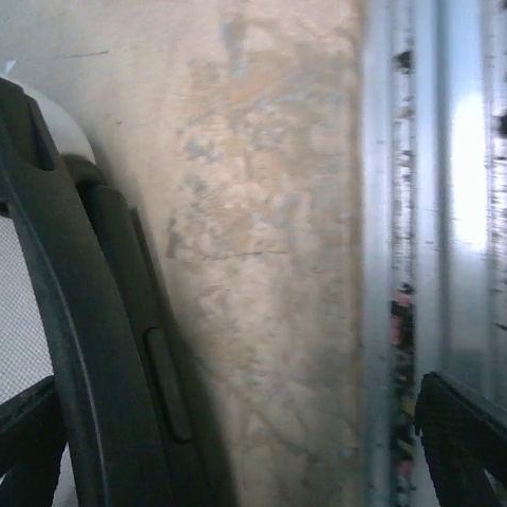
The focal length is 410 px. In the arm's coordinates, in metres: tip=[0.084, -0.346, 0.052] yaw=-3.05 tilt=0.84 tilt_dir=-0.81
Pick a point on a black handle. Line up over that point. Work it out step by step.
Black handle: at (80, 349)
Spot straight below the gripper: (320, 375)
Gap right in the picture ≈ -0.025 m
Gap up in the picture ≈ 0.012 m
Picture right, in the arm's axes = (cos(yaw), sin(yaw)) = (cos(-3.05), sin(-3.05)) = (-0.996, -0.091)
Picture up, in the arm's axes = (-sin(yaw), cos(yaw)) = (0.091, -0.996)
Move = gap right * picture right + gap up * picture up = -0.025 * (-0.996, -0.091) + 0.012 * (0.091, -0.996) = (0.026, -0.010) m
Goal = tip + move = (0.084, -0.346) + (0.026, -0.010) = (0.110, -0.356) m
Length of the move = sqrt(0.026^2 + (-0.010)^2) = 0.028 m
Lined up before the move (within 0.02 m)? 0.028 >= 0.02, so no
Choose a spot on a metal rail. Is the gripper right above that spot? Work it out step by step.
Metal rail: at (450, 211)
Spot straight below the gripper: (320, 375)
Gap right in the picture ≈ 0.041 m
Gap up in the picture ≈ 0.046 m
Picture right, in the arm's axes = (cos(yaw), sin(yaw)) = (cos(-3.05), sin(-3.05)) = (-0.996, -0.091)
Picture up, in the arm's axes = (-sin(yaw), cos(yaw)) = (0.091, -0.996)
Move = gap right * picture right + gap up * picture up = 0.041 * (-0.996, -0.091) + 0.046 * (0.091, -0.996) = (-0.037, -0.050) m
Goal = tip + move = (0.084, -0.346) + (-0.037, -0.050) = (0.047, -0.396) m
Length of the move = sqrt((-0.037)^2 + (-0.050)^2) = 0.062 m
Lined up (within 0.02 m)? 0.062 >= 0.02, so no
